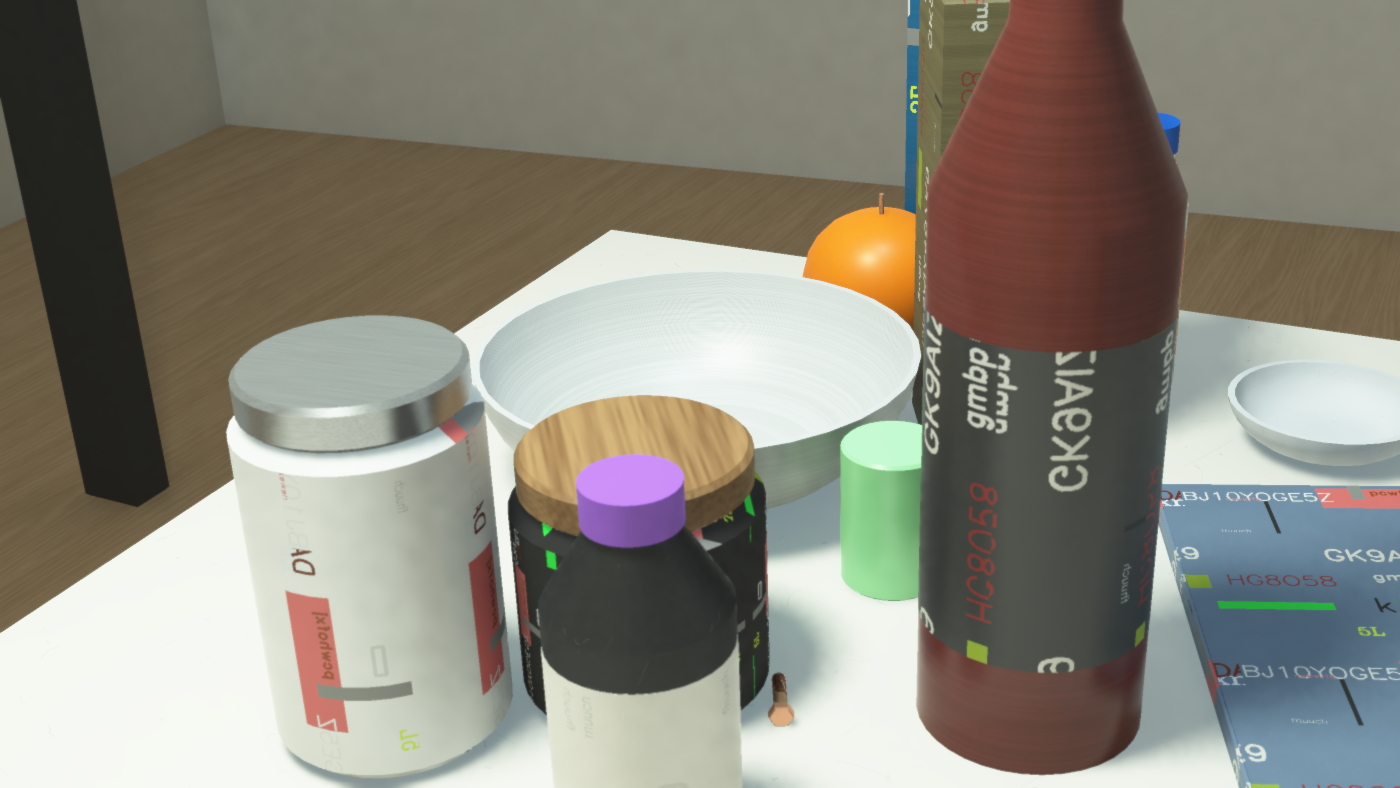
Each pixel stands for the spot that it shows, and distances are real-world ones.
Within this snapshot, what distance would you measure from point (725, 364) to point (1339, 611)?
304 mm

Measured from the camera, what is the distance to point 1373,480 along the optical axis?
72.5cm

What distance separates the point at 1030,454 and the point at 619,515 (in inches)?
5.03

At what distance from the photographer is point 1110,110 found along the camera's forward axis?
1.566 feet

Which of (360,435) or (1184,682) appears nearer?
(360,435)

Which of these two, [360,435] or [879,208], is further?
[879,208]

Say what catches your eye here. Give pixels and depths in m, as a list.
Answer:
- bowl [713, 356]: 0.813 m

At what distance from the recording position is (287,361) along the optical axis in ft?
1.773

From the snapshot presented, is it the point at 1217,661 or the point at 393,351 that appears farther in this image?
the point at 1217,661

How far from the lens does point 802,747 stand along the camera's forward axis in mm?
575

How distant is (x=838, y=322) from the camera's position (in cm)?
79.1

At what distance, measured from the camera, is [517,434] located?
0.680 metres

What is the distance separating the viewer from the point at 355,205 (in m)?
3.752

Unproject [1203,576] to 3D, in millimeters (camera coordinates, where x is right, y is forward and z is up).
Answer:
(189, 644, -68)

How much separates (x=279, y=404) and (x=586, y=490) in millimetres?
105

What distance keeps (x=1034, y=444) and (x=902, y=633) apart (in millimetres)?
149

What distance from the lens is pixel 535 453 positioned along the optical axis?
0.570 metres

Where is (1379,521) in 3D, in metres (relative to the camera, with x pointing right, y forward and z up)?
(0.267, 0.676, -0.050)
